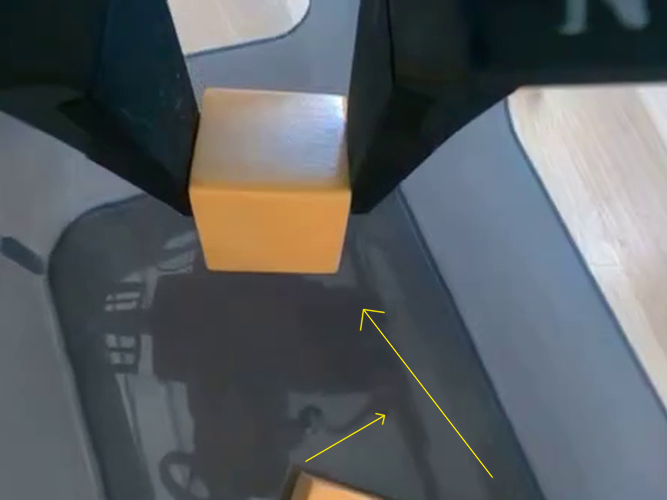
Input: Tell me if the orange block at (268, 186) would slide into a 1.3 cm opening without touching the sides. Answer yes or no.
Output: No
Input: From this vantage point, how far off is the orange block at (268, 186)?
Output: 9.1 cm
